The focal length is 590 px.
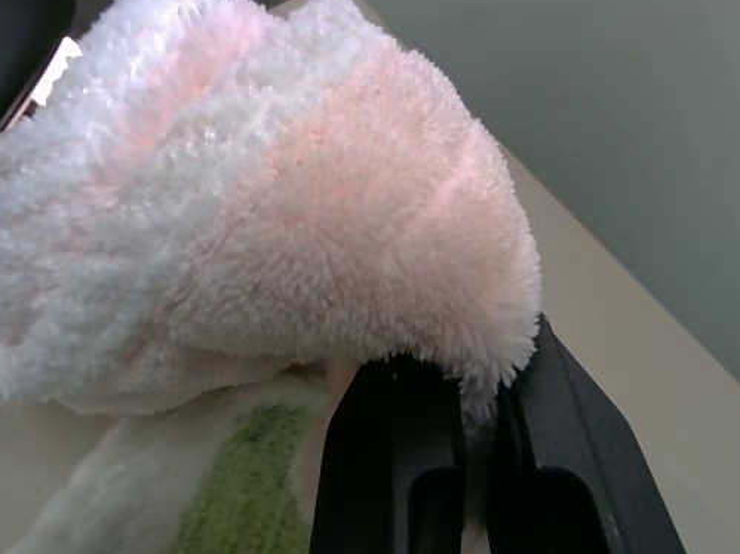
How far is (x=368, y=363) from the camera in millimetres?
70

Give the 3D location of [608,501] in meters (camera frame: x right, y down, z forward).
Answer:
(0.025, 0.023, 0.060)

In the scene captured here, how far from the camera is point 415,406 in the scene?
0.064 meters

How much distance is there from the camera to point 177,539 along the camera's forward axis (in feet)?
0.430

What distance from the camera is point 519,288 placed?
2.73 inches

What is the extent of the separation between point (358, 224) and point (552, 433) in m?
0.031

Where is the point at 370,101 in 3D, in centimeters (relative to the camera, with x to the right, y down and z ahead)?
(0.0, -2.1, 6.9)

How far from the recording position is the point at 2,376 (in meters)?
0.083

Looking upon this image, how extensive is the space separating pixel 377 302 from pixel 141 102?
0.038 metres

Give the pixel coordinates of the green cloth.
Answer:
(221, 526)

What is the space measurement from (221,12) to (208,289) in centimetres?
4.1

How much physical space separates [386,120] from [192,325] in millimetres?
33

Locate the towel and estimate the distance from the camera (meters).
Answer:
(260, 193), 0.063 meters

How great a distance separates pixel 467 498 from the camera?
0.073m

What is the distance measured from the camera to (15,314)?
0.077 meters

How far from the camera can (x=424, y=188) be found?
66mm
